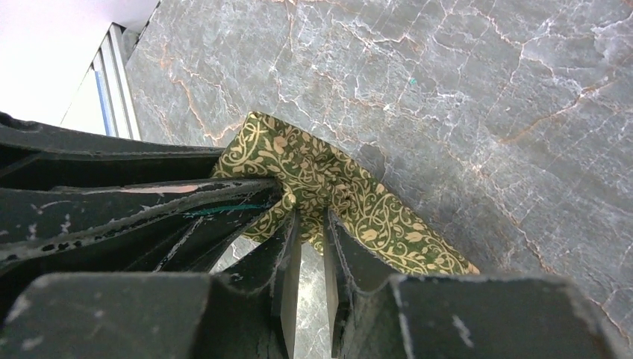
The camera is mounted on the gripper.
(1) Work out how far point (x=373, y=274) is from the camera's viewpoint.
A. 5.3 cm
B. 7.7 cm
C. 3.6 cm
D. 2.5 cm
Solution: B. 7.7 cm
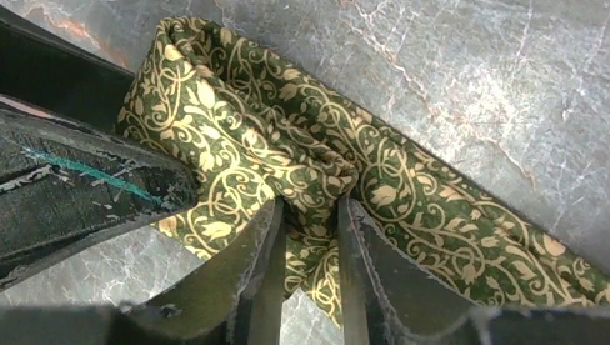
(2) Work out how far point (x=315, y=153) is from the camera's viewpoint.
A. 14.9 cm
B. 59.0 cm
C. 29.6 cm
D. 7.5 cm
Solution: A. 14.9 cm
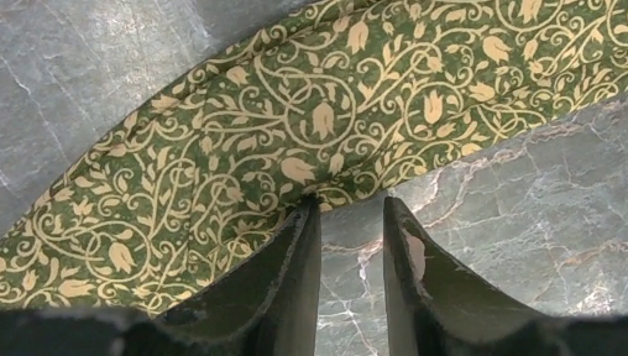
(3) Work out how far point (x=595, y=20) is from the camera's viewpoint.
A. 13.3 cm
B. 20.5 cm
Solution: A. 13.3 cm
